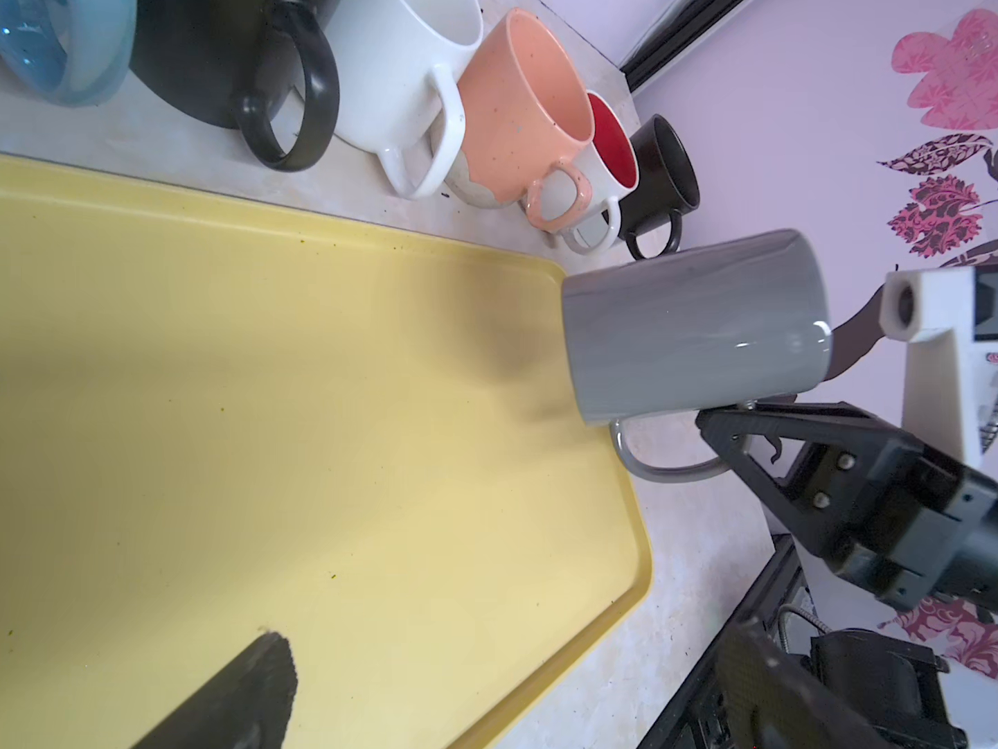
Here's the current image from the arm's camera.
Operator: Gripper fingertips to the yellow tray at [193, 432], straight line: more than 130 mm?
Robot: Yes.
Operator: Tell me: left or right, which way does the grey mug have to move in this photo to be in line with the gripper?
Robot: Left.
Operator: Approaching the grey mug: gripper down or up in the image?
Robot: Up.
